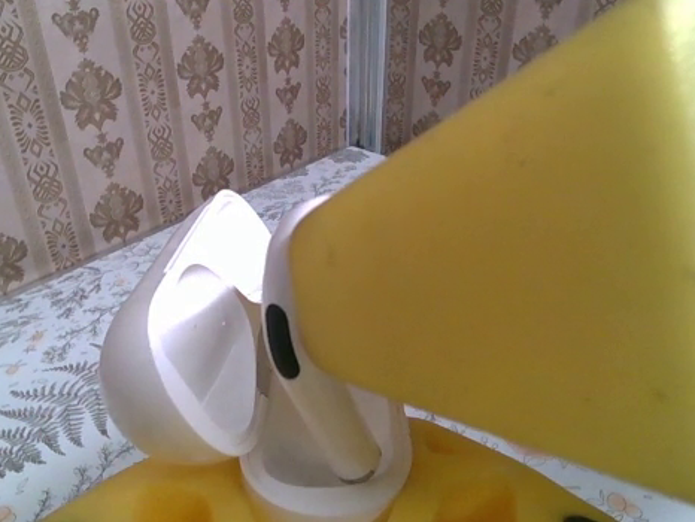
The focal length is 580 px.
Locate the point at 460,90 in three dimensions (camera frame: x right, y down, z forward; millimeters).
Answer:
(155, -237, 808)

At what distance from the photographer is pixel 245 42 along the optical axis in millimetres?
709

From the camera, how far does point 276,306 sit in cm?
5.8

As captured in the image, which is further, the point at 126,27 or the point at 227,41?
the point at 227,41

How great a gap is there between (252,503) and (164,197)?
0.673 meters

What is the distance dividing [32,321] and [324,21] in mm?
549

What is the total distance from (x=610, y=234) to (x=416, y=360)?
18mm

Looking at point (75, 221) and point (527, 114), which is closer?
point (527, 114)

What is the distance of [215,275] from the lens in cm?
8.4

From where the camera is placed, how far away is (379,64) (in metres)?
0.863

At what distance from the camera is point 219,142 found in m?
0.733

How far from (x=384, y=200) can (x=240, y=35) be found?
0.721 meters

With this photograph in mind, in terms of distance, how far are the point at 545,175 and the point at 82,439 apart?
1.442 feet

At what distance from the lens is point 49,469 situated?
38.3cm

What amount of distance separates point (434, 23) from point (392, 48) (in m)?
0.080

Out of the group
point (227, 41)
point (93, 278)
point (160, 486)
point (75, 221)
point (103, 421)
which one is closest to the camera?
point (160, 486)

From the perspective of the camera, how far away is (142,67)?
613 mm

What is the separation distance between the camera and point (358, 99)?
89.5 cm

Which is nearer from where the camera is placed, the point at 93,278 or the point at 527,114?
the point at 527,114

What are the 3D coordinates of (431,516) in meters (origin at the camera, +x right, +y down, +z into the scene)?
(0.009, 0.028, 0.064)

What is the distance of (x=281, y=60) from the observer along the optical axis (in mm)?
765

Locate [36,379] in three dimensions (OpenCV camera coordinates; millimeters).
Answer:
(-250, 96, 453)

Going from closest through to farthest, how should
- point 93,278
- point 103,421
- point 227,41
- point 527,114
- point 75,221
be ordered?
point 527,114 < point 103,421 < point 93,278 < point 75,221 < point 227,41
